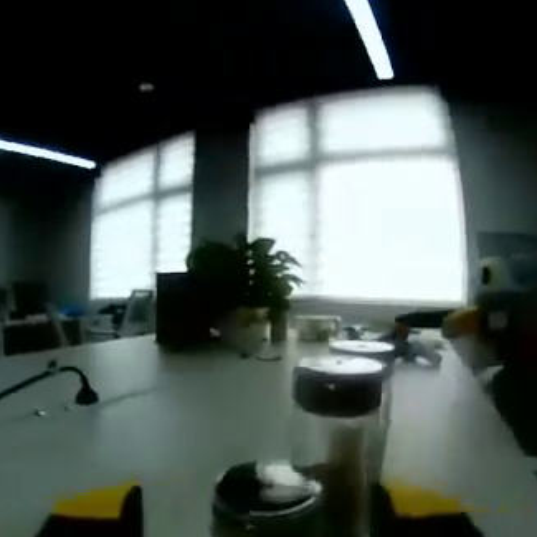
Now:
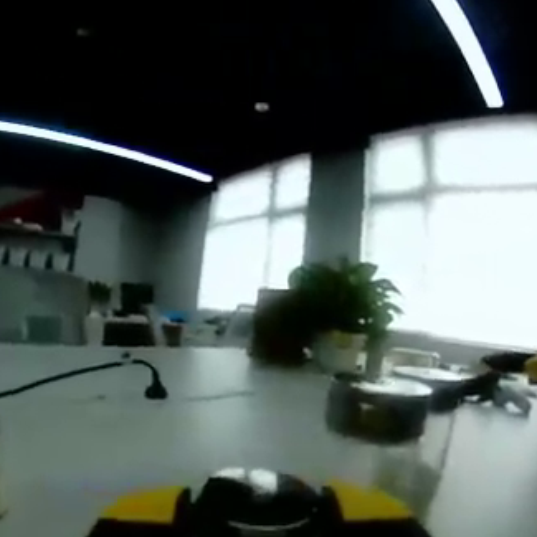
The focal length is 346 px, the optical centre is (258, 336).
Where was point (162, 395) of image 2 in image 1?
[94, 399]
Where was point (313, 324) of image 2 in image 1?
[218, 304]
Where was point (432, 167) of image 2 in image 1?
[319, 137]
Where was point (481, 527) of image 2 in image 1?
[427, 470]
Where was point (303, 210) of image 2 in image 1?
[188, 189]
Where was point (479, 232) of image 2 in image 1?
[368, 196]
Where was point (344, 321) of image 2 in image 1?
[248, 297]
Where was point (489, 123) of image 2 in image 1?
[378, 93]
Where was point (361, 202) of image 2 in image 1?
[246, 176]
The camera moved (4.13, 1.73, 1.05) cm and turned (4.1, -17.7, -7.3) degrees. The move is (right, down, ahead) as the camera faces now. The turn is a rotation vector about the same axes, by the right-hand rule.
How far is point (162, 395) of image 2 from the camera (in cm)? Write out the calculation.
Same point in image 1: (94, 399)
Lens distortion: too large to triangulate
Depth: about 53.4 cm
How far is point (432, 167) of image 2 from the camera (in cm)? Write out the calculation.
Same point in image 1: (319, 137)
Lens distortion: too large to triangulate
Depth: about 227.1 cm
